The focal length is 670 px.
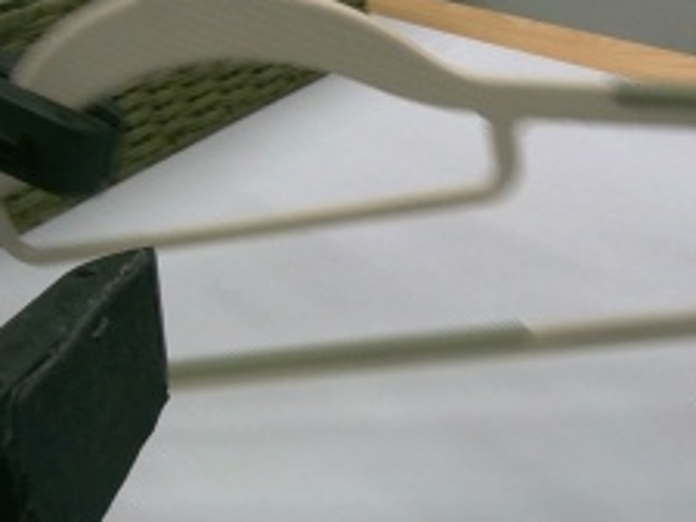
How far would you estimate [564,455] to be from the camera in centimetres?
24.7

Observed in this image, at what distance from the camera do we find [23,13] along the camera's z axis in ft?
1.19

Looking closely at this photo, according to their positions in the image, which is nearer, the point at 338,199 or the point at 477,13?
the point at 338,199

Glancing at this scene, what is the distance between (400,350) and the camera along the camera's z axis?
0.973 ft

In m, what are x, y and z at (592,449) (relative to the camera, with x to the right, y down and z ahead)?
(0.091, 0.070, 0.246)

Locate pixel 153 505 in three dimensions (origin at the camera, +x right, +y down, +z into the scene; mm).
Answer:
(-73, 92, 258)

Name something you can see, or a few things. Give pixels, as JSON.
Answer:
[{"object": "hanger", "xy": [344, 41]}]

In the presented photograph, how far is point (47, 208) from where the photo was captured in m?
0.41

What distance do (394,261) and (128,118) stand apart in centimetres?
20.3

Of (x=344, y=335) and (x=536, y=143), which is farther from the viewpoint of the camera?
(x=536, y=143)

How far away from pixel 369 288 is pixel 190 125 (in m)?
0.20

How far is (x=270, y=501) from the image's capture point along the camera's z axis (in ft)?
0.83

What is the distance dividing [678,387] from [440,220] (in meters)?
0.15

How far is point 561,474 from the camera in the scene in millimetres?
242

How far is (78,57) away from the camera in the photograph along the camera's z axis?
180mm

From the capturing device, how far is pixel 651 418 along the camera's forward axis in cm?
25.2

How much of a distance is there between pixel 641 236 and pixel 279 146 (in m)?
0.23

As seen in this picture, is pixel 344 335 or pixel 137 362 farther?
pixel 344 335
